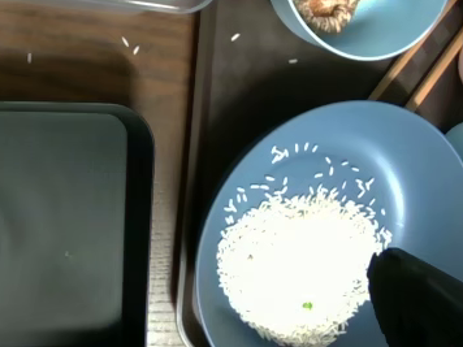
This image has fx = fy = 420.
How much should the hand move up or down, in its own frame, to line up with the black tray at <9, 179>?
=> Down by 7.4cm.
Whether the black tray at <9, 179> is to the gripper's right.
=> No.
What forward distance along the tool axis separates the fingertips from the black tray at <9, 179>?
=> Around 14.6cm.
